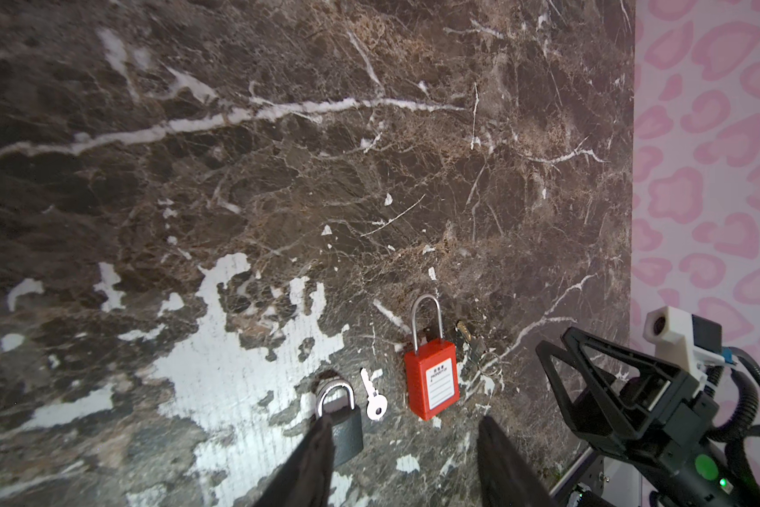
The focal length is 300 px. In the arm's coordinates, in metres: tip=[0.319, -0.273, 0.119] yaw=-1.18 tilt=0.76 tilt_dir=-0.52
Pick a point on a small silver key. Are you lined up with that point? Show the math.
Small silver key: at (374, 395)
Going straight down, the gripper lands at: (291, 348)
Gap right in the image ≈ 0.058 m
Gap up in the image ≈ -0.042 m
Image right, in the arm's axes = (cos(yaw), sin(yaw)) = (cos(-1.18), sin(-1.18)) = (0.381, -0.925)
Image up, in the arm's axes = (-sin(yaw), cos(yaw)) = (0.925, 0.381)
Move = gap right · image right + gap up · image up = 0.058 · (0.381, -0.925) + (-0.042) · (0.925, 0.381) = (-0.017, -0.070) m
Goal = tip + move = (0.319, -0.273) + (-0.017, -0.070) = (0.302, -0.343) m
Distance to move = √((-0.017)² + (-0.070)²) = 0.072 m
Lined up (within 0.02 m)? 0.072 ≥ 0.02, so no
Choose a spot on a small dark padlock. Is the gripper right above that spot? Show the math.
Small dark padlock: at (346, 421)
Going straight down, the gripper lands at: (291, 348)
Gap right in the image ≈ 0.031 m
Gap up in the image ≈ -0.047 m
Image right, in the arm's axes = (cos(yaw), sin(yaw)) = (cos(-1.18), sin(-1.18)) = (0.381, -0.925)
Image up, in the arm's axes = (-sin(yaw), cos(yaw)) = (0.925, 0.381)
Move = gap right · image right + gap up · image up = 0.031 · (0.381, -0.925) + (-0.047) · (0.925, 0.381) = (-0.032, -0.047) m
Goal = tip + move = (0.319, -0.273) + (-0.032, -0.047) = (0.287, -0.320) m
Distance to move = √((-0.032)² + (-0.047)²) = 0.057 m
Lined up (within 0.02 m)? 0.057 ≥ 0.02, so no
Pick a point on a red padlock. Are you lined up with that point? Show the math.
Red padlock: at (432, 380)
Going straight down, the gripper lands at: (291, 348)
Gap right in the image ≈ 0.098 m
Gap up in the image ≈ -0.036 m
Image right, in the arm's axes = (cos(yaw), sin(yaw)) = (cos(-1.18), sin(-1.18)) = (0.381, -0.925)
Image up, in the arm's axes = (-sin(yaw), cos(yaw)) = (0.925, 0.381)
Move = gap right · image right + gap up · image up = 0.098 · (0.381, -0.925) + (-0.036) · (0.925, 0.381) = (0.004, -0.104) m
Goal = tip + move = (0.319, -0.273) + (0.004, -0.104) = (0.323, -0.377) m
Distance to move = √(0.004² + (-0.104)²) = 0.104 m
Lined up (within 0.02 m)? 0.104 ≥ 0.02, so no
